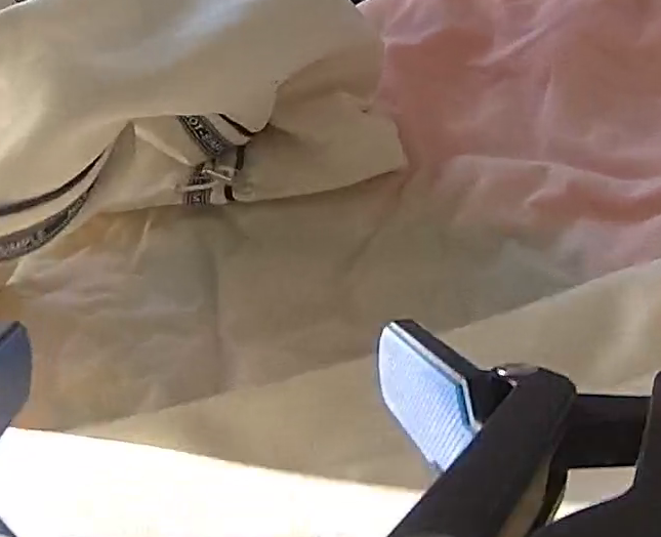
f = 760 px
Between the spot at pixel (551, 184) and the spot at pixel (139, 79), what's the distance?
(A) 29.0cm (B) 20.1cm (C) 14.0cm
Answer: (B) 20.1cm
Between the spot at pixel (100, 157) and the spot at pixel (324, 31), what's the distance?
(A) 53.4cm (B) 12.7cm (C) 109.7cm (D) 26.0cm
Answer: (B) 12.7cm
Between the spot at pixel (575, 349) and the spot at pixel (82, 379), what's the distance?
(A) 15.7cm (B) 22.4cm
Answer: (B) 22.4cm
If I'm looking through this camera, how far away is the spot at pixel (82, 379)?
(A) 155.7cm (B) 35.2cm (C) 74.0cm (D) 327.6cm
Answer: (B) 35.2cm
